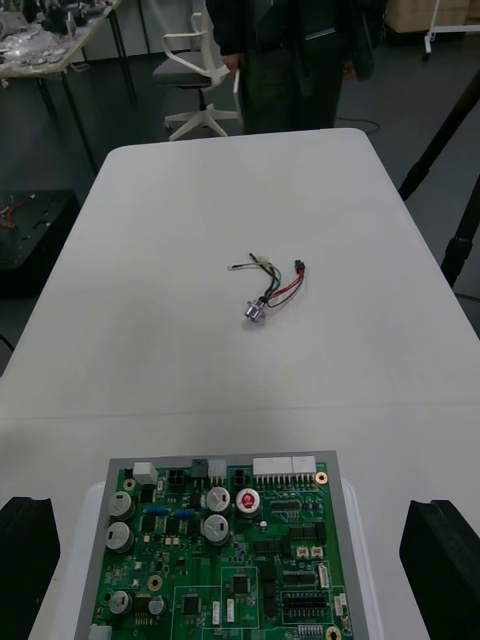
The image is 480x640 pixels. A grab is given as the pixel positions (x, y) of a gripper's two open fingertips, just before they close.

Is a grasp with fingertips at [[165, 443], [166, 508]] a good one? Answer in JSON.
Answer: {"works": false, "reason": "blocked"}

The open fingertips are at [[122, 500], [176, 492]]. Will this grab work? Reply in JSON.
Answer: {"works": false, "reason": "slips"}

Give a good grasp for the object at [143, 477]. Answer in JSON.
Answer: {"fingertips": [[131, 482], [165, 474]]}

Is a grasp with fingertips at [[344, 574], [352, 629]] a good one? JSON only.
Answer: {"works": false, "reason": "misses"}

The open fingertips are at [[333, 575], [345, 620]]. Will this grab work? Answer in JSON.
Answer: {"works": false, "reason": "misses"}

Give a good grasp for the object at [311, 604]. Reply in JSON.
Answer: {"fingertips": [[302, 577], [309, 631]]}

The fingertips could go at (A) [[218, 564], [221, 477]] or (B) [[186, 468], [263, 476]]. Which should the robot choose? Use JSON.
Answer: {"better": "A", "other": "misses"}

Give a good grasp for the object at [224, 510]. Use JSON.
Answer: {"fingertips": [[218, 485], [220, 555]]}

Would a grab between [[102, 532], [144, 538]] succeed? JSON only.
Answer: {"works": true}

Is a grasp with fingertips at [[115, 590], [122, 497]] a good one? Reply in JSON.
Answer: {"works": false, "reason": "blocked"}

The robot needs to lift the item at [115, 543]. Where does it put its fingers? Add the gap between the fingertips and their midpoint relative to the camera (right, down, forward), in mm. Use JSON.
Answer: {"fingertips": [[85, 544], [158, 535]], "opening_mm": 55, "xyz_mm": [-84, 165, 292]}

